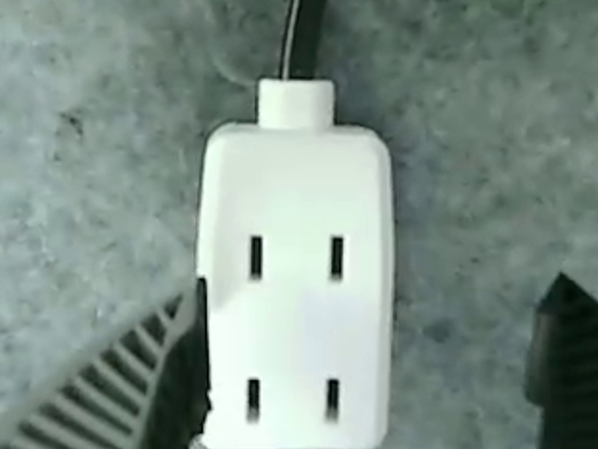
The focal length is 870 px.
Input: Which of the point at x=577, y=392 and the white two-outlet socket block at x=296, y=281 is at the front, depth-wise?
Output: point at x=577, y=392
